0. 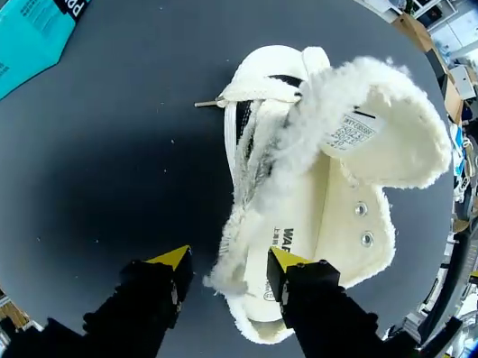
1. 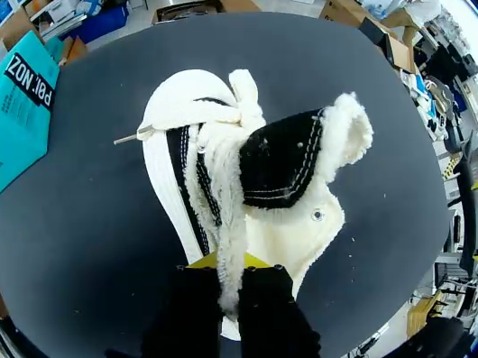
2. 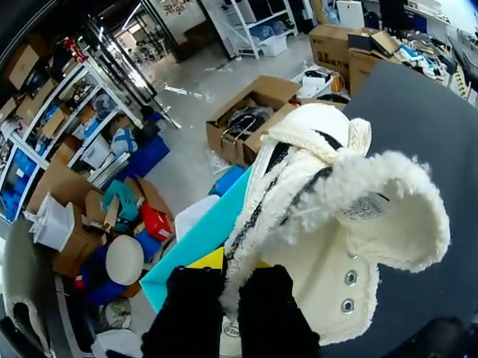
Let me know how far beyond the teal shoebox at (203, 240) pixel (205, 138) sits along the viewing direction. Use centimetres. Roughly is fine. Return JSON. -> {"result_cm": 160}
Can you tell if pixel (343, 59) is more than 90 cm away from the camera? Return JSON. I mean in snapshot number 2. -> {"result": true}
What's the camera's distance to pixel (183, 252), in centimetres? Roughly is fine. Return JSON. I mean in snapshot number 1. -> {"result_cm": 19}
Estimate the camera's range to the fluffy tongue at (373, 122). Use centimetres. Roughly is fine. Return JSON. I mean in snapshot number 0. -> {"result_cm": 5}
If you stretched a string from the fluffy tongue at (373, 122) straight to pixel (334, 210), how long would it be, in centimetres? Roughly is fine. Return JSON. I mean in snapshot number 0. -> {"result_cm": 8}
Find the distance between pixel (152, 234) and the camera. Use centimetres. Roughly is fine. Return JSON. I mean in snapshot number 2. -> {"result_cm": 117}
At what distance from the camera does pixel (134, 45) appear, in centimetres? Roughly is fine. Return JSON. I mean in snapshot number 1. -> {"result_cm": 25}
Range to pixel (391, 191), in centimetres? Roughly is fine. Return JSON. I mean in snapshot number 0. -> {"result_cm": 19}
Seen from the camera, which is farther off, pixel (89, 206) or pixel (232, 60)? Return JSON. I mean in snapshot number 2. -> {"result": "pixel (232, 60)"}
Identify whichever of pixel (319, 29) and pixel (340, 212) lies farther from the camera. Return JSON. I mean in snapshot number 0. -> {"result": "pixel (319, 29)"}
